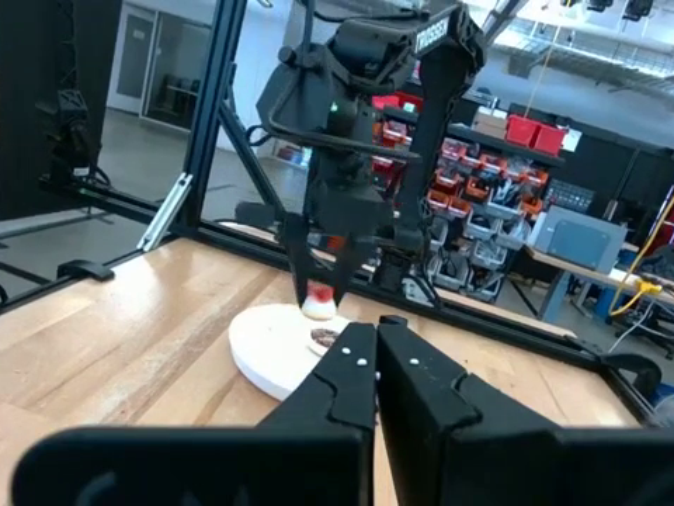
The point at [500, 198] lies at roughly 7 ft from the camera.
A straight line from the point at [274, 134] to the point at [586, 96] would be 15 ft long.
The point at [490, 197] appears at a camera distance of 7 ft.
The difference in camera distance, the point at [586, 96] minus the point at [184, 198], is 11 ft.
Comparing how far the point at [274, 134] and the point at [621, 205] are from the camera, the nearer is the point at [274, 134].
